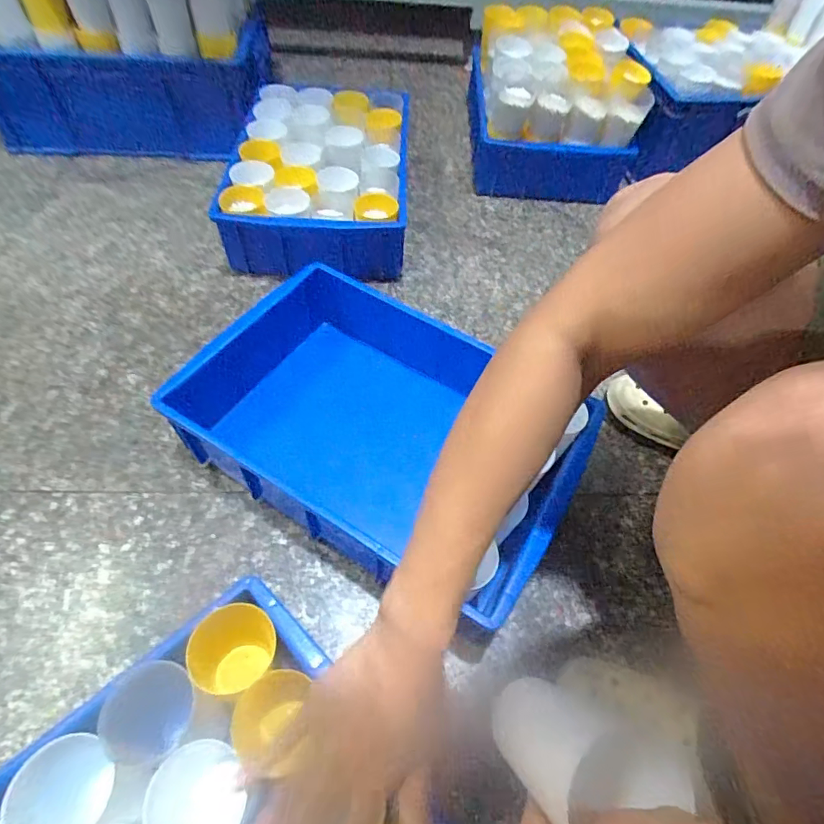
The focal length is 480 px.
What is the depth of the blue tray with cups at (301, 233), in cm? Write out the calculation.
Edges: (211, 202), (407, 200)
Actual size ≈ 32.5 cm
Size in pixels = sqrt((407 - 211)^2 + (202 - 200)^2) = 196 px
Depth = focal length * actual size / size in pixels = 480 * 32.5 / 196 = 79.6 cm
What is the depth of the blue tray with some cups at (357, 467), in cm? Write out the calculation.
Edges: (179, 367), (548, 550)
Actual size ≈ 47.2 cm
Size in pixels = sqrt((548 - 179)^2 + (550 - 367)^2) = 412 px
Depth = focal length * actual size / size in pixels = 480 * 47.2 / 412 = 55.0 cm
